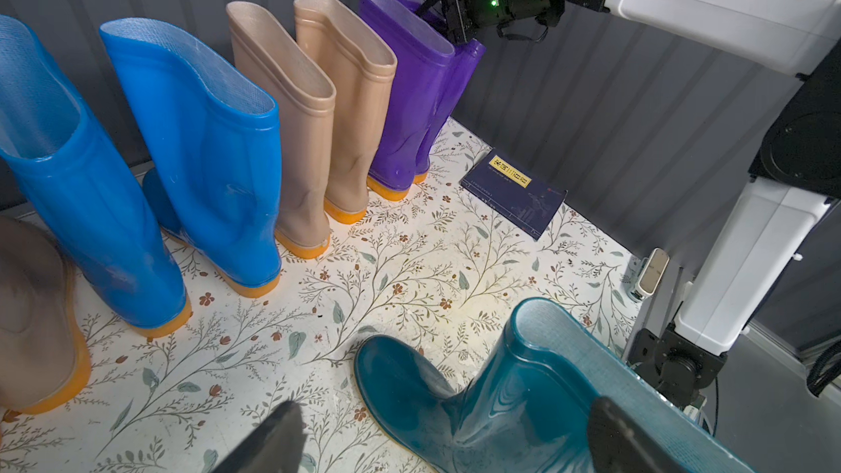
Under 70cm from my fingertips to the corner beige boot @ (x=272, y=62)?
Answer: yep
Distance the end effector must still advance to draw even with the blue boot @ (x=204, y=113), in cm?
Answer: 22.6
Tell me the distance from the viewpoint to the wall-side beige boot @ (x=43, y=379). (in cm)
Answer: 30.0
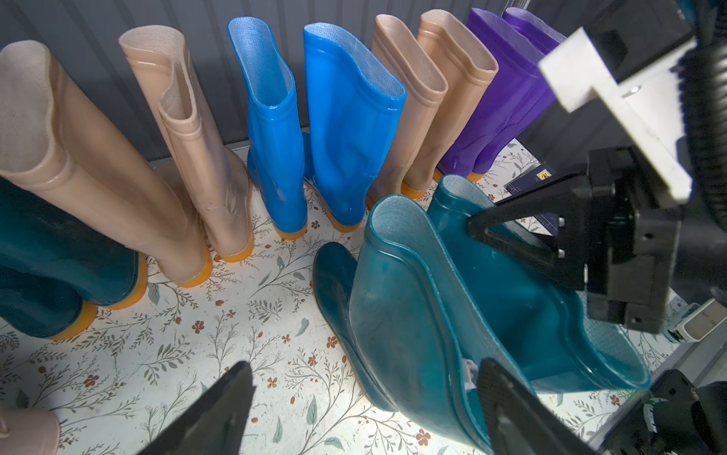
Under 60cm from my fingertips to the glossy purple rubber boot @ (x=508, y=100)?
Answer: yep
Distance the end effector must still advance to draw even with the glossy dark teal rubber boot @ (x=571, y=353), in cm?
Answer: 5.3
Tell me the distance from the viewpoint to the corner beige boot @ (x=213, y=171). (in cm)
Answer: 26.2
